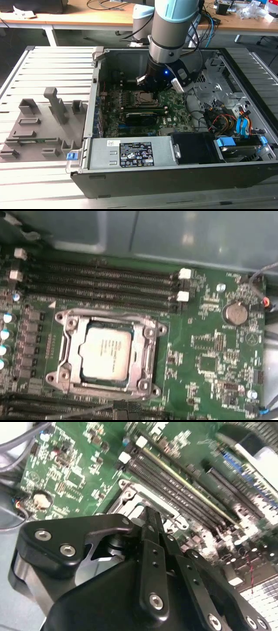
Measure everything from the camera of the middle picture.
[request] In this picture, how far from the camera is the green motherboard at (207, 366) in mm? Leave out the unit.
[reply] 215
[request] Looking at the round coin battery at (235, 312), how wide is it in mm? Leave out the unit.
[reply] 23
